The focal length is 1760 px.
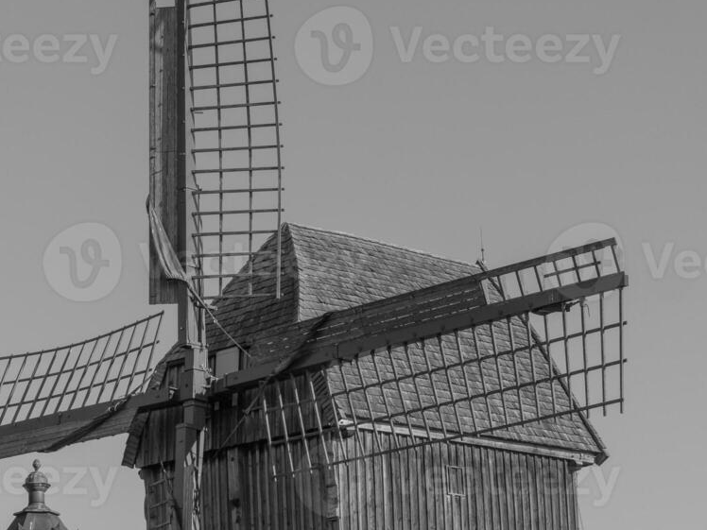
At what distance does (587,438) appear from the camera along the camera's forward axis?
2035cm

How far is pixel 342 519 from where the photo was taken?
17713mm

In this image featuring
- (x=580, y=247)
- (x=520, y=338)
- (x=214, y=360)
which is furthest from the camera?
(x=520, y=338)

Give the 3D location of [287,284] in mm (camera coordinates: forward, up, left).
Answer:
(19645, -223, 736)

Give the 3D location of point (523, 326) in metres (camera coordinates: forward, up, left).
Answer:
(21.64, -0.76, -2.09)

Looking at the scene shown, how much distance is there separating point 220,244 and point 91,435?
8.12 feet

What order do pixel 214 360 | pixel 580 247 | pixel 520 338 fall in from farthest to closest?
pixel 520 338, pixel 214 360, pixel 580 247

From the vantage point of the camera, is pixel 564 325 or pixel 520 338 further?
pixel 520 338

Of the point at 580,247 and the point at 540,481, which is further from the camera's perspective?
the point at 540,481

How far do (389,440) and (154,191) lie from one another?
3.55m

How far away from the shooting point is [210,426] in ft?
60.7

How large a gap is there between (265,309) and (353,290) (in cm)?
114

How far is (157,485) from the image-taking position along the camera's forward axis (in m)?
19.0

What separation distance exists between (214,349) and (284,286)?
1.97m

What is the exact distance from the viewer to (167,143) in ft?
58.6

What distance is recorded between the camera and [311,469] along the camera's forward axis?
17.4m

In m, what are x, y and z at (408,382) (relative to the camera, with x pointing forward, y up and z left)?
(19.12, -1.28, -0.60)

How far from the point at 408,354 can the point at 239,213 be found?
7.36 feet

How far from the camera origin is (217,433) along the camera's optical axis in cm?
1844

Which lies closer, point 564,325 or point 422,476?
point 564,325

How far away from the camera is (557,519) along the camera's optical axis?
19784 mm

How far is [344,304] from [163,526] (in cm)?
343

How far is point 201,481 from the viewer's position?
17787 mm
